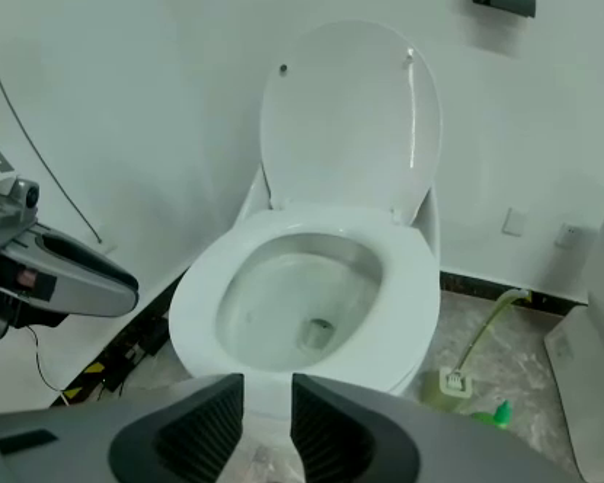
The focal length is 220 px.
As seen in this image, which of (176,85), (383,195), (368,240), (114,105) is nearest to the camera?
(368,240)

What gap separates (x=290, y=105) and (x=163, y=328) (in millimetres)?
823

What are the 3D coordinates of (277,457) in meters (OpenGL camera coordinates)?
(-0.043, -0.517, -0.378)

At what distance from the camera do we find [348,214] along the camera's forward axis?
458 mm

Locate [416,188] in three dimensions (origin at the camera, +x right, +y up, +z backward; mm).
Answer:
(225, 106, -413)

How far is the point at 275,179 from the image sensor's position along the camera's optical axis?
0.516m

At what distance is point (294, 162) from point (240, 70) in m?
0.544

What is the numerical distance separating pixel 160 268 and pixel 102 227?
0.964ft

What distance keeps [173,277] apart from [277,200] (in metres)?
0.638

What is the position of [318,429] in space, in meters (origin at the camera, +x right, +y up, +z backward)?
(0.010, -0.084, -0.078)

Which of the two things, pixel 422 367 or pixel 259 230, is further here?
pixel 422 367

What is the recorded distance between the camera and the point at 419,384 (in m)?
0.539

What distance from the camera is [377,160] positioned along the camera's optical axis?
1.431ft

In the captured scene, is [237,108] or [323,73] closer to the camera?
[323,73]

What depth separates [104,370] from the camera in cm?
48.5

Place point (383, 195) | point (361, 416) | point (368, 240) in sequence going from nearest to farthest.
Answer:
1. point (361, 416)
2. point (368, 240)
3. point (383, 195)

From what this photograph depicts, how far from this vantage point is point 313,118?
453 millimetres

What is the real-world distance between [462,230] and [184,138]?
3.794ft

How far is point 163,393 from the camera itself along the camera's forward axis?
61mm

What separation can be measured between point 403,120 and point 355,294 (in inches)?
14.54

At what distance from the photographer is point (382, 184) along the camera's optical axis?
0.444 metres

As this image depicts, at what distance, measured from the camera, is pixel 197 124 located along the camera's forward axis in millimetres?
859

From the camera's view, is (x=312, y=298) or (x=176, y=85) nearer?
(x=312, y=298)
